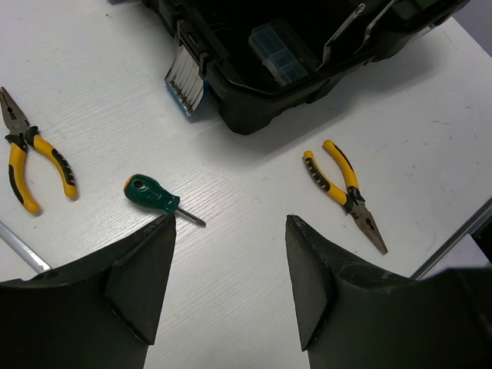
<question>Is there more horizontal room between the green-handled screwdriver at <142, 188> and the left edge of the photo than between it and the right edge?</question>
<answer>no</answer>
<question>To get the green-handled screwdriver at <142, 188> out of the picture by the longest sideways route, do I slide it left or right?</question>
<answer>right</answer>
